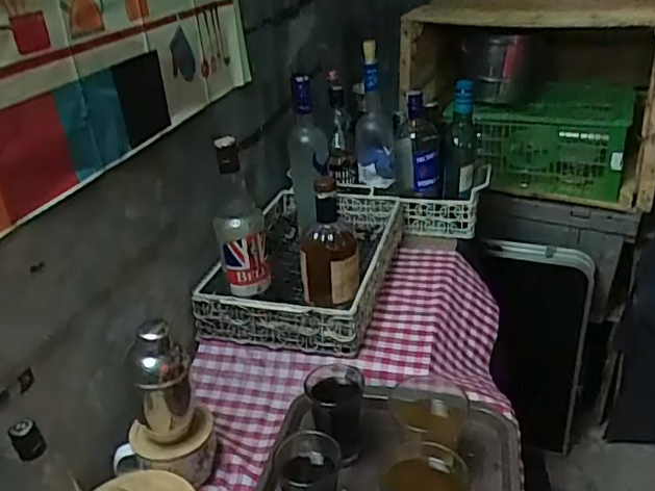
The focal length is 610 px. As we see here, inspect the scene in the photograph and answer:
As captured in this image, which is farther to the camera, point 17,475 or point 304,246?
point 304,246

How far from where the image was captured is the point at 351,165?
1.183m

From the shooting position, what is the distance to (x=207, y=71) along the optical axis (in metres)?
0.936

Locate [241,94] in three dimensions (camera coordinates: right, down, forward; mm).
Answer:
(-146, -255, 1022)

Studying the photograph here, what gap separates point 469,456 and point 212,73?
0.669 m

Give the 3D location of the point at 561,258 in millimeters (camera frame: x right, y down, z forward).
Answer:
(542, 30, 1401)

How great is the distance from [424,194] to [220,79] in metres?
0.444

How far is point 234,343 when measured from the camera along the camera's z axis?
2.986ft

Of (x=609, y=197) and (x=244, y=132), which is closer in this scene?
(x=244, y=132)

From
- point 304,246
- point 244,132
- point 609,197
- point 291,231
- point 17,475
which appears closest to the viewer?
point 17,475

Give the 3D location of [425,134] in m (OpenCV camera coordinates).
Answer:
(0.188, -0.213, 1.162)

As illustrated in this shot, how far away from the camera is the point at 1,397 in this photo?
1.896ft

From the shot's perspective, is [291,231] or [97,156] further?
[291,231]

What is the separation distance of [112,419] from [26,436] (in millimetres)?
218

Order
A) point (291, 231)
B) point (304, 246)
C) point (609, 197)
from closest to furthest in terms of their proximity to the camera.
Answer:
point (304, 246)
point (291, 231)
point (609, 197)

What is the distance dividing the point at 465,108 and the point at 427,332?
17.21 inches

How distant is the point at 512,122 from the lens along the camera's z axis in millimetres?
1406

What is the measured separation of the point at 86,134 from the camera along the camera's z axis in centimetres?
67.0

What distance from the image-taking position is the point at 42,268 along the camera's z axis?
2.019 feet

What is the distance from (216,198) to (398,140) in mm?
444

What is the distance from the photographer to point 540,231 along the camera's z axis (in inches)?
55.61

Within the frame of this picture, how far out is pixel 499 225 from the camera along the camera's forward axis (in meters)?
1.427

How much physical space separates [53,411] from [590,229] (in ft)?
3.819
